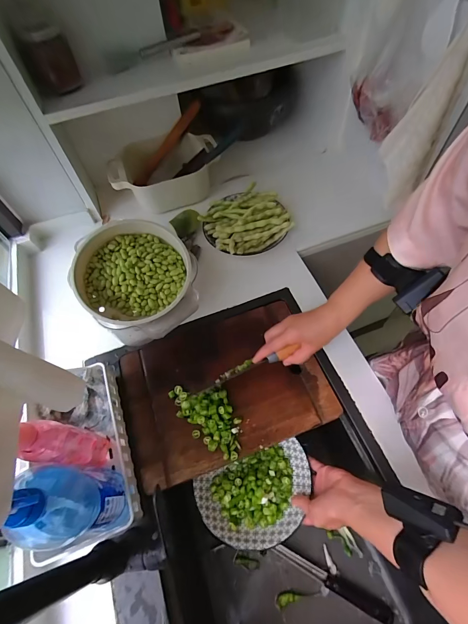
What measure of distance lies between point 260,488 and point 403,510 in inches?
10.07

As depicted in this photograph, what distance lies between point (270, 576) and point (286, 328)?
482mm

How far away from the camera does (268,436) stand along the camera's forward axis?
1.741 feet

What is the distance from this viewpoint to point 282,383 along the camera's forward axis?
58.0cm

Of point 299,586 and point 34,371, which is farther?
point 299,586

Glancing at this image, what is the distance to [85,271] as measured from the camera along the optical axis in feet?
2.008

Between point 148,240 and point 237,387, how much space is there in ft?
1.163

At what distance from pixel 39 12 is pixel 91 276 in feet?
1.567

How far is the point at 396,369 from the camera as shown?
1.612 ft

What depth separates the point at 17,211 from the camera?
2.378 feet

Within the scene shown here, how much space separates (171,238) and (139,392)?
1.033ft

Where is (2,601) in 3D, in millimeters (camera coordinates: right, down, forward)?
(-171, 214, 226)

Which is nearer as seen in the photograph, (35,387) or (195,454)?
(35,387)

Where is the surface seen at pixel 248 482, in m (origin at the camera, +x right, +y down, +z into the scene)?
(0.026, 0.296, 0.531)

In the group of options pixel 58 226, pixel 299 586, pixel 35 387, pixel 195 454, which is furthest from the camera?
pixel 58 226

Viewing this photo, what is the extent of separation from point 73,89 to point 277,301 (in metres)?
0.597

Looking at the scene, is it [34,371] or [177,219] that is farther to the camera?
[177,219]

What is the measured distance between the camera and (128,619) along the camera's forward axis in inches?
16.85

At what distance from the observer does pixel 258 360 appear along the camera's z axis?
1.739 feet

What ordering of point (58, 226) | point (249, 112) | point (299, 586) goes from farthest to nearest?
point (249, 112) → point (58, 226) → point (299, 586)

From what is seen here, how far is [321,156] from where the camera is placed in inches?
37.38

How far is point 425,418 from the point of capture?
367mm

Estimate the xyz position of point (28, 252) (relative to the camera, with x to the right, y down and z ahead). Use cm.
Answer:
(-50.5, -14.6, 74.9)
